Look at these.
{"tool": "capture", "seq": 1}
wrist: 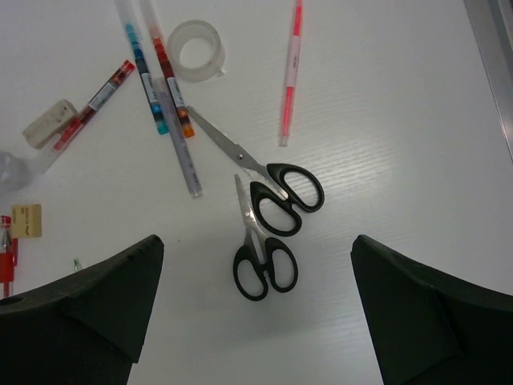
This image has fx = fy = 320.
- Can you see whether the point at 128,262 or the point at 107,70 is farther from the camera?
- The point at 107,70.
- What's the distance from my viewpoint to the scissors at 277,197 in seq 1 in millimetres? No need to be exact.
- About 287 mm.
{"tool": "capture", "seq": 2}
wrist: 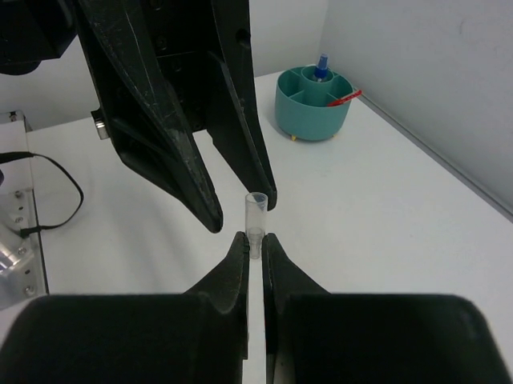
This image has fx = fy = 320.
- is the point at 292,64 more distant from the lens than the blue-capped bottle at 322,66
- Yep.
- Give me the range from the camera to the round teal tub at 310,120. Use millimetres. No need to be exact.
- About 588 mm.
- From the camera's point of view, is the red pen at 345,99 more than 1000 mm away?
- Nope.
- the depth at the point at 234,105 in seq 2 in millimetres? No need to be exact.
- About 152 mm.
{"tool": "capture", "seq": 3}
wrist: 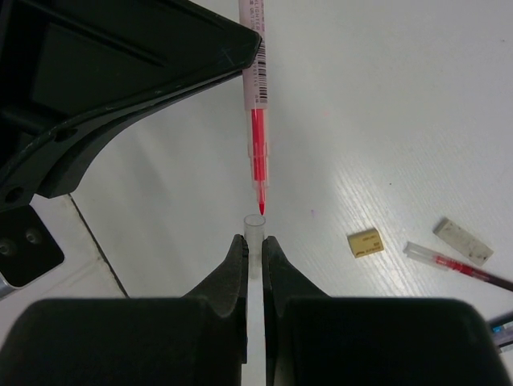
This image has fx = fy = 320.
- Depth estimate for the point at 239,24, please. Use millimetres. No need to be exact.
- About 119 mm.
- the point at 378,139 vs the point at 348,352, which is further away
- The point at 378,139.
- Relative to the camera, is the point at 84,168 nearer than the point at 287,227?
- Yep.
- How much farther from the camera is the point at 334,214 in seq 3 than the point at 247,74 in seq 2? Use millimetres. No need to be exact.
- 198 mm.
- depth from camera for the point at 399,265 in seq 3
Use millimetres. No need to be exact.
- About 341 mm.
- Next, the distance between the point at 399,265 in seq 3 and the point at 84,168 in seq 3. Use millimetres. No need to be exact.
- About 316 mm.
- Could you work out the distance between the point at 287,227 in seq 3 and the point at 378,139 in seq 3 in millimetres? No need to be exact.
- About 137 mm.
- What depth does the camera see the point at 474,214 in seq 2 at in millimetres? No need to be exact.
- About 546 mm.
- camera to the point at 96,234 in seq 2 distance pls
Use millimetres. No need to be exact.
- About 471 mm.
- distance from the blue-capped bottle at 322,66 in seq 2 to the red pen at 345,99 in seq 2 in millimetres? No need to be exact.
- About 73 mm.
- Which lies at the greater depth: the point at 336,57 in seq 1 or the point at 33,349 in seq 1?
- The point at 336,57 in seq 1.
